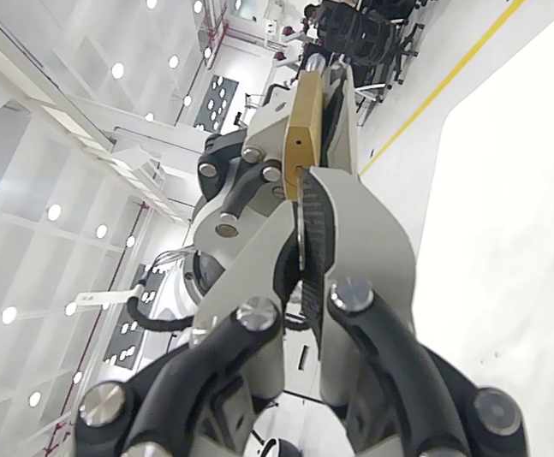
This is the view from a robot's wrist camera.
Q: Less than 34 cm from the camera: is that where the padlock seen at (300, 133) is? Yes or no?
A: yes
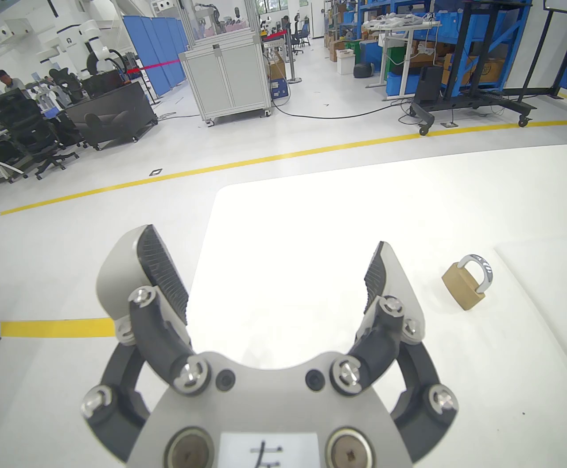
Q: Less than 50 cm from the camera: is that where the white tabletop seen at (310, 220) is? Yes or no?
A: yes
